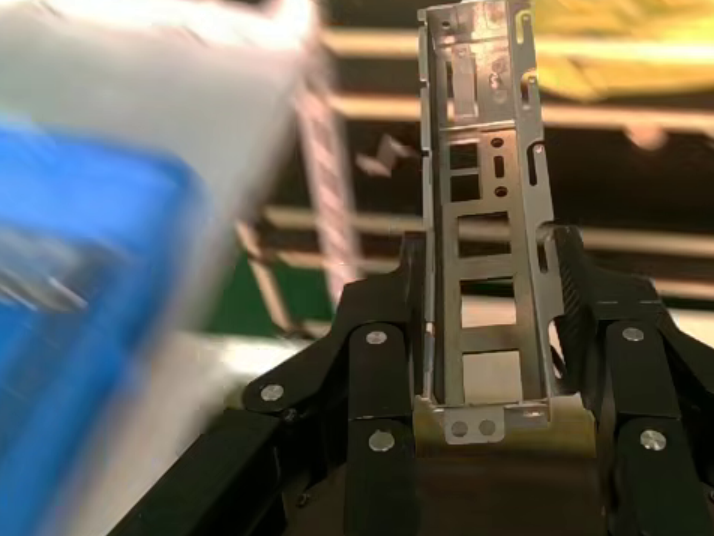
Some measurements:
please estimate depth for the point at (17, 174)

34.8 centimetres.

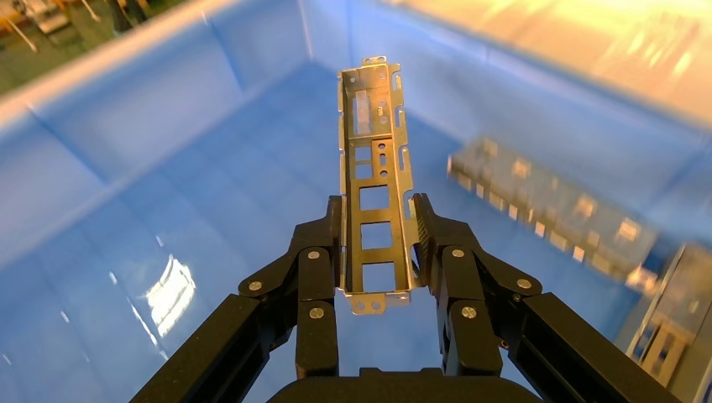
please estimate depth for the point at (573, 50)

32.7 centimetres.

